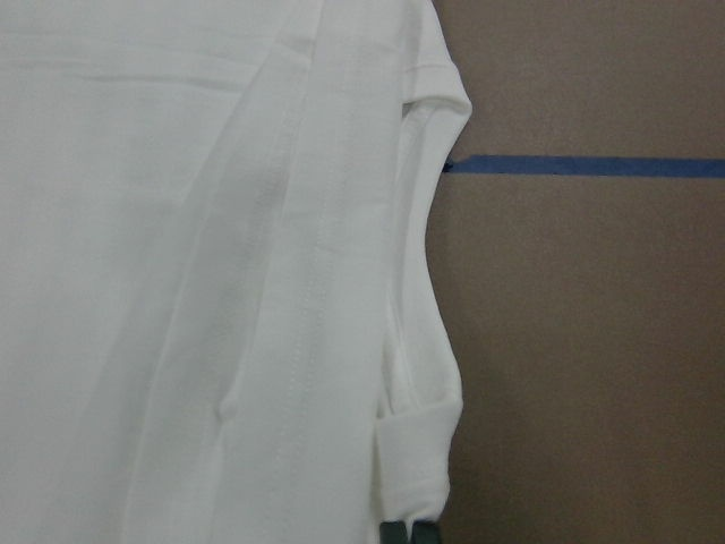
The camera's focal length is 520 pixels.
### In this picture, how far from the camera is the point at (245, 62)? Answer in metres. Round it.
The point at (245, 62) sits about 0.26 metres away.

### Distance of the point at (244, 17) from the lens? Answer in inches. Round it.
About 11 inches from the camera.

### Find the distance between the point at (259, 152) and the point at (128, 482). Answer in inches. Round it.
Looks like 5 inches.

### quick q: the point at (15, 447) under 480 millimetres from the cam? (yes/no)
yes

